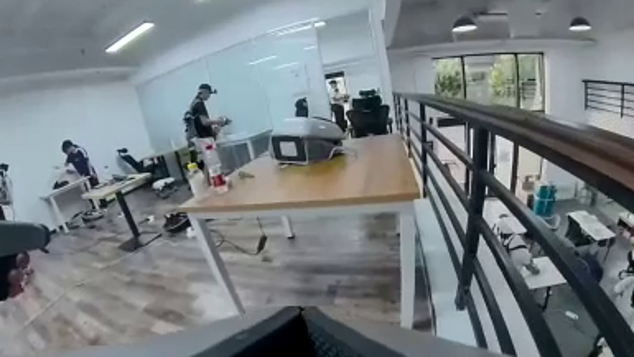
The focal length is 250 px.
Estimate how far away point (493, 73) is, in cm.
540.5
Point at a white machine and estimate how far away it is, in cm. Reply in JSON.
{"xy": [298, 139], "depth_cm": 126.3}
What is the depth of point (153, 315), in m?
1.467
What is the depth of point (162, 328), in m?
1.342
